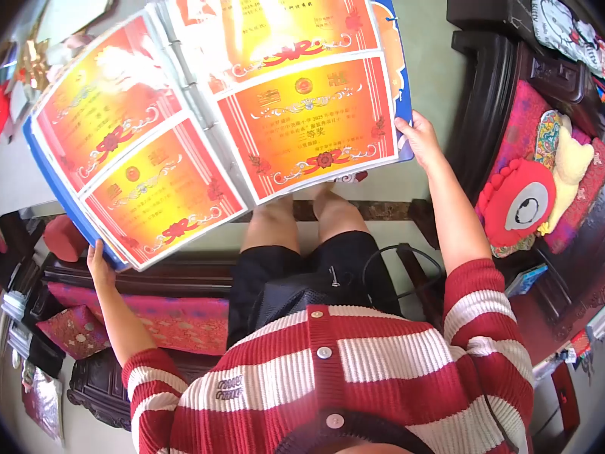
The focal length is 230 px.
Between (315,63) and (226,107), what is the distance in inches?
6.21

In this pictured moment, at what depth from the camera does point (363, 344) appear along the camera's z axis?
195 mm

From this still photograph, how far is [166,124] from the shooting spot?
290mm

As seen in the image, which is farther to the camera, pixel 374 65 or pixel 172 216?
pixel 172 216

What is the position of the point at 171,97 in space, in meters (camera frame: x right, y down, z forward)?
(-0.199, -0.196, 0.270)

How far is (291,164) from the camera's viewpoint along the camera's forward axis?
41.3 cm

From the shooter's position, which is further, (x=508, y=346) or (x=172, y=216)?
(x=172, y=216)

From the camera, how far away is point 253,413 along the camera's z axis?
0.152 metres

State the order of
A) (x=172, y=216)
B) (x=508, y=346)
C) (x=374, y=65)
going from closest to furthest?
(x=508, y=346) → (x=374, y=65) → (x=172, y=216)

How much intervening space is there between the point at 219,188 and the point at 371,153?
288mm

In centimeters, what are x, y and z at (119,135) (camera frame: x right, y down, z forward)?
(-29.9, -15.0, 26.8)

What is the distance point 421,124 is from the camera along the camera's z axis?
0.359 meters

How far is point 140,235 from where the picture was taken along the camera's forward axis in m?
0.388

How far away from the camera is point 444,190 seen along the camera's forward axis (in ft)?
1.130

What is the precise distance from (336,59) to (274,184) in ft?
0.826

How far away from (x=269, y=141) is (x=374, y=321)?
32.1 centimetres

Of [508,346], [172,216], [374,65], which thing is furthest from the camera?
[172,216]

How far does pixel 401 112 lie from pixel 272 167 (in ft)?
0.858

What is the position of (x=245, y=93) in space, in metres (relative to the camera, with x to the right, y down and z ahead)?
(-0.092, -0.212, 0.319)

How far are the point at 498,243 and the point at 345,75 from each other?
824 mm

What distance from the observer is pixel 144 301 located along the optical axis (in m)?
0.757

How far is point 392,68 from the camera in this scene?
31.0cm
